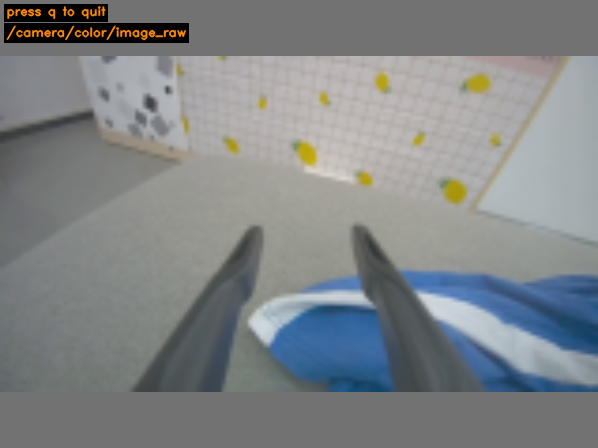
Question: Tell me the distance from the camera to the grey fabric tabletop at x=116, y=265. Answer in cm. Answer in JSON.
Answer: {"value_cm": 21.6}

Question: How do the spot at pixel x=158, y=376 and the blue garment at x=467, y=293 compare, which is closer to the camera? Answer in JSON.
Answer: {"value": "spot at pixel x=158, y=376"}

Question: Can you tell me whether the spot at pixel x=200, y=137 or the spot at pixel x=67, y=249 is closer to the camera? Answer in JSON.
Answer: {"value": "spot at pixel x=67, y=249"}

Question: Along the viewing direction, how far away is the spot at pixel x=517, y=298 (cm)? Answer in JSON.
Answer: {"value_cm": 19.0}

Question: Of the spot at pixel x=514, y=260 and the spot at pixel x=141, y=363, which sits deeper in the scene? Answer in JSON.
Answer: {"value": "spot at pixel x=514, y=260"}

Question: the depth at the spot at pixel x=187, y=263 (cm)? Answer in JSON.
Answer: {"value_cm": 22.5}

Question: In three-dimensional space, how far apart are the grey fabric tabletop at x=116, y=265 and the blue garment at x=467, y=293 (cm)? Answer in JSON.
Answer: {"value_cm": 32.3}

